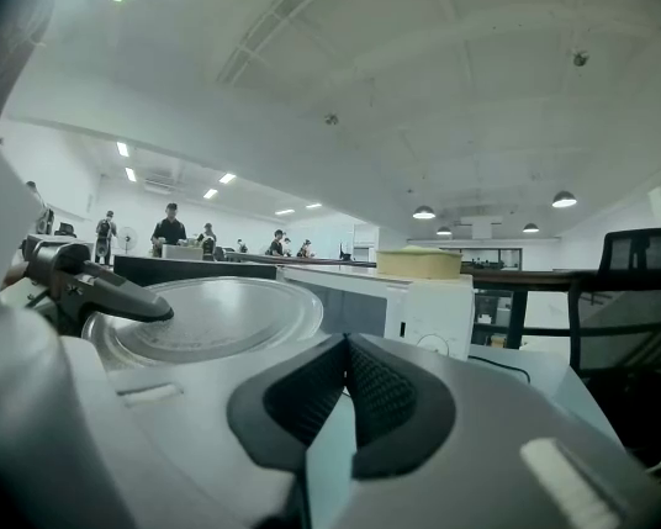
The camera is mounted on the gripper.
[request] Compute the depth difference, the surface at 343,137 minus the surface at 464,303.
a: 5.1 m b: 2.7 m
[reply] b: 2.7 m
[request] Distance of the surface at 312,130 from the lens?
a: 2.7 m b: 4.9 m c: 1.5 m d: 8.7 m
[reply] a: 2.7 m
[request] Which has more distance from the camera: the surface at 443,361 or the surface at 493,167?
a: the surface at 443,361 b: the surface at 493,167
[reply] b: the surface at 493,167
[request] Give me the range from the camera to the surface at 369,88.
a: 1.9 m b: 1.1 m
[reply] a: 1.9 m
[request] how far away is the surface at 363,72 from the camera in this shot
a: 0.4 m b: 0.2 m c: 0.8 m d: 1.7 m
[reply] d: 1.7 m
